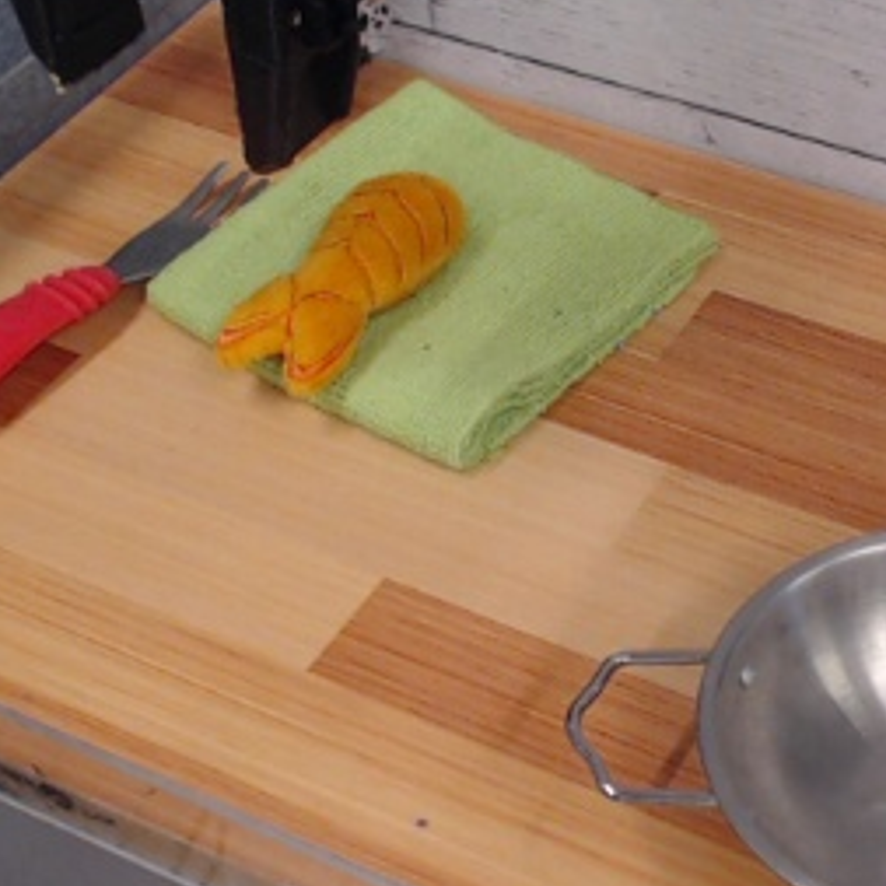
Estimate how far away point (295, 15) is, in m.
0.40
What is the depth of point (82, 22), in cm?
45.3
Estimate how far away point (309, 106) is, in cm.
43.8
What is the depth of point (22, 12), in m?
0.45
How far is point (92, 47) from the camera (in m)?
0.46
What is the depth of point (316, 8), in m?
0.41
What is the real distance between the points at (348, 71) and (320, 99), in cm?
0.8
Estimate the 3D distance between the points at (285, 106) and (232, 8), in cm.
2.2
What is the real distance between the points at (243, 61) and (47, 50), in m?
0.06
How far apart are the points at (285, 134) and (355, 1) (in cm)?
3.7
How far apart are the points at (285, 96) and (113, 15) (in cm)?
6.8
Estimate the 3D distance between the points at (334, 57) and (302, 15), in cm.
3.1
